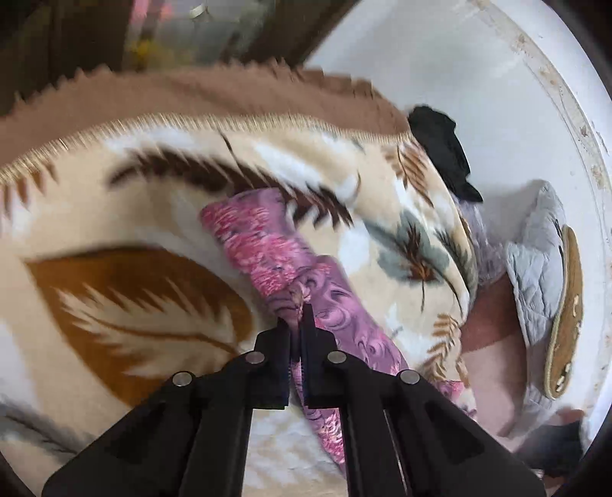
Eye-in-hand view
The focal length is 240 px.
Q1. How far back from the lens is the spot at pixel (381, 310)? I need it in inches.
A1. 8.9in.

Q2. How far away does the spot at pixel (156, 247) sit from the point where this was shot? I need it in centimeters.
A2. 13.2cm.

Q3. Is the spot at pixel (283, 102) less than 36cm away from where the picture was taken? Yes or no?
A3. Yes.

